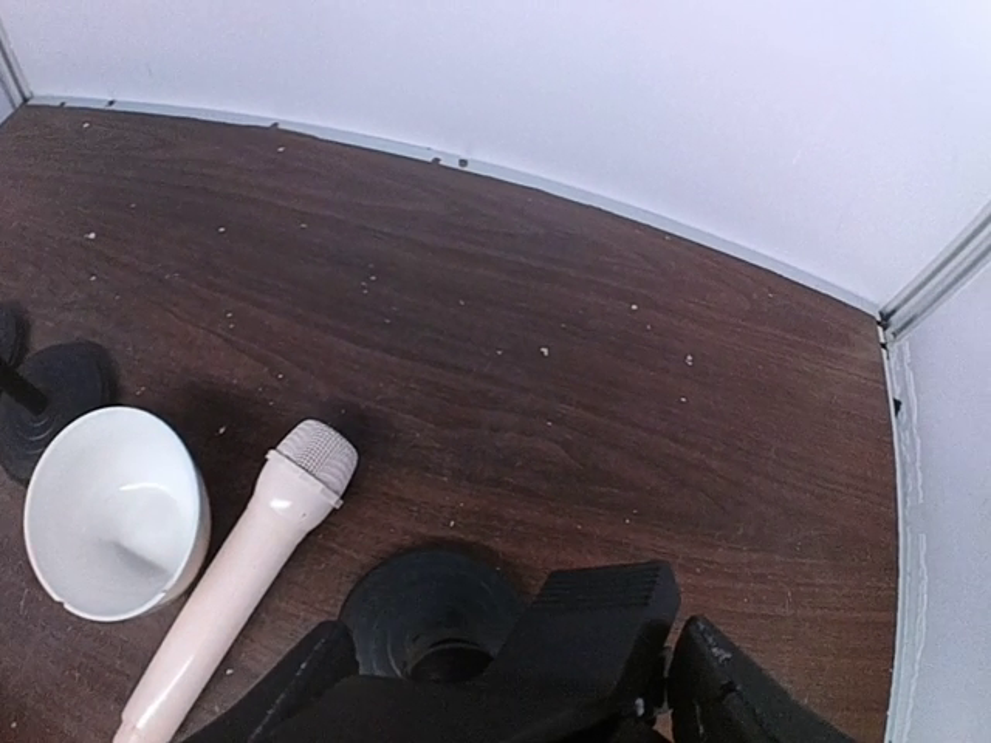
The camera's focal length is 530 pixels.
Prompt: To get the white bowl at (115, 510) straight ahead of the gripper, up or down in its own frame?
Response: Down

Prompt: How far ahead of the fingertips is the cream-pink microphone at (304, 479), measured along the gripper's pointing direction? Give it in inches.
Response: 5.8 in

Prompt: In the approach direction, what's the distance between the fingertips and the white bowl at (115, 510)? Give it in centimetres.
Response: 13.0 cm

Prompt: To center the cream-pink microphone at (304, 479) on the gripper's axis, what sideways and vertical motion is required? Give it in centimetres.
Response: Left 10.5 cm; down 6.8 cm

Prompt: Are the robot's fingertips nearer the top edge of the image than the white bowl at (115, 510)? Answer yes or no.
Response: No

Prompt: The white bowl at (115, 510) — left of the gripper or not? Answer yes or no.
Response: Yes

